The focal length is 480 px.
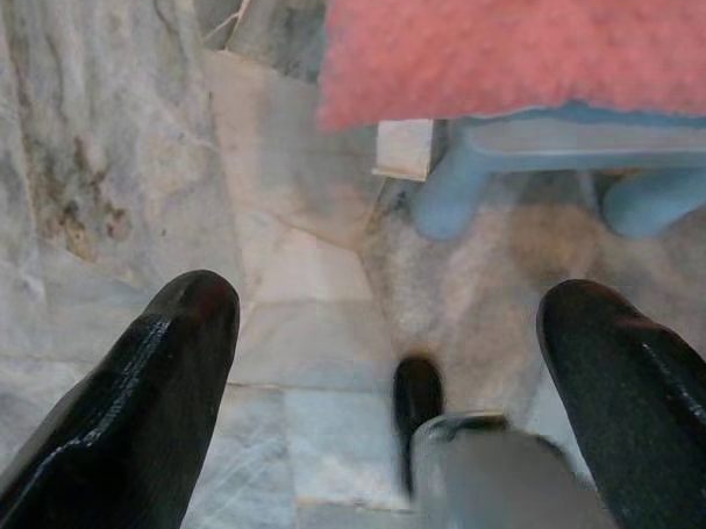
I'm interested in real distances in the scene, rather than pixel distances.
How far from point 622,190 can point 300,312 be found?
1.582 feet

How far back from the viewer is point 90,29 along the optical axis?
77.9 cm

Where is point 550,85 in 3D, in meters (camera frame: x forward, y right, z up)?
(0.336, 0.140, 0.127)

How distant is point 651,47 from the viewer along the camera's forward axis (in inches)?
12.67

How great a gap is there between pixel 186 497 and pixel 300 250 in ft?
2.069

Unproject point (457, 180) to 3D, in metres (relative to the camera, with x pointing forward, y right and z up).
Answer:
(0.568, 0.125, 0.100)

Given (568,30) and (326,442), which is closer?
(568,30)

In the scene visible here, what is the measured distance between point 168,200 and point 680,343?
0.747m

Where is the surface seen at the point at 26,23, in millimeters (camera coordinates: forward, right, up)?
(794, -541, 399)

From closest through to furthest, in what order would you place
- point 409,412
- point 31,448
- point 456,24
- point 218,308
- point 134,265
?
point 31,448 → point 218,308 → point 456,24 → point 409,412 → point 134,265

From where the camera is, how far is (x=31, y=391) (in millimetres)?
730

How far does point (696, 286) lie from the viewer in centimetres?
65.2

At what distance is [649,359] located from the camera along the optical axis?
0.229 ft

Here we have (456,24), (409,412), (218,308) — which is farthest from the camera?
(409,412)

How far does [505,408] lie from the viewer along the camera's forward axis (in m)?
0.656

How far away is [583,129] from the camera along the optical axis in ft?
1.267

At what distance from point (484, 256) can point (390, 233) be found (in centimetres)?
13.9

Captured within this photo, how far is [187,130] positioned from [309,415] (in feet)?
1.545

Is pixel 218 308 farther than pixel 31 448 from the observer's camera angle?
Yes

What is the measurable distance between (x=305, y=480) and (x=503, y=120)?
1.800 ft

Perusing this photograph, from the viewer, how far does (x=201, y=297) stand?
89 mm

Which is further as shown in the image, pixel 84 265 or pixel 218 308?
pixel 84 265

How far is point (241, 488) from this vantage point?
681 millimetres
